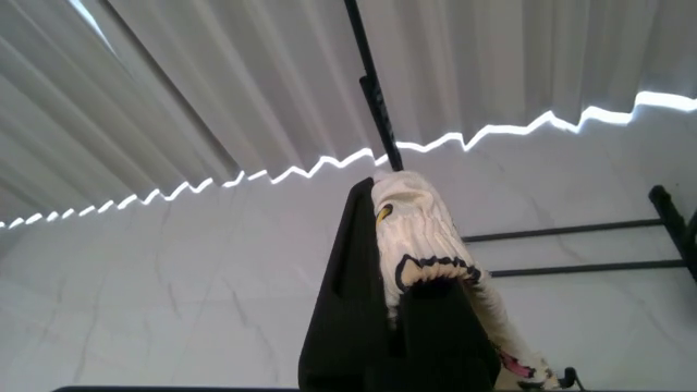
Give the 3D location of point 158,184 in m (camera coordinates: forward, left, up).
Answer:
(2.019, 1.064, 0.086)

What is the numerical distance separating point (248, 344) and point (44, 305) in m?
1.257

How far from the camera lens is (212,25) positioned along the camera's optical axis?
4.312 feet

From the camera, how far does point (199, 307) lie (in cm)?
143.4

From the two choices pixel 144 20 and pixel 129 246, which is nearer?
pixel 144 20

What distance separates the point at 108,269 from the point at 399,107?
1.630 m

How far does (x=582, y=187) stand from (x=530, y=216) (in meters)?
0.209

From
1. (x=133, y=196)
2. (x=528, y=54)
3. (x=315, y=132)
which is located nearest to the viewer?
(x=528, y=54)

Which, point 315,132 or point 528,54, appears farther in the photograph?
point 315,132

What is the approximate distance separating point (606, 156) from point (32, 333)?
2.593 m

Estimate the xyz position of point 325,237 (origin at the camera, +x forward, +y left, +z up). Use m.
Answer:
(1.462, 0.075, -0.160)

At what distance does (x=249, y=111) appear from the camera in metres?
1.616

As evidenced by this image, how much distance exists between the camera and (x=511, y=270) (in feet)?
3.655

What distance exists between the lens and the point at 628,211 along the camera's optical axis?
1115mm

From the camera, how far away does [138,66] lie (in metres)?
1.456

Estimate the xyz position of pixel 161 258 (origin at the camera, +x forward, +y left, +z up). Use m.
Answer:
(1.683, 0.871, -0.285)

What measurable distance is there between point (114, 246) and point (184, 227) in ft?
1.424

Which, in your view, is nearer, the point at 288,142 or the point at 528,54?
the point at 528,54

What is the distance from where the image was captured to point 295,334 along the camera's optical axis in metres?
1.224

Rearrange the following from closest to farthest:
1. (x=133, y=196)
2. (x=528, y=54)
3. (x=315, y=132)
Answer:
(x=528, y=54)
(x=315, y=132)
(x=133, y=196)

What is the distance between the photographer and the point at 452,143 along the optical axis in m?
1.553

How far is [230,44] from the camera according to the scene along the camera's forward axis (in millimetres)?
1373

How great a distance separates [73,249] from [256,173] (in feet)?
3.683
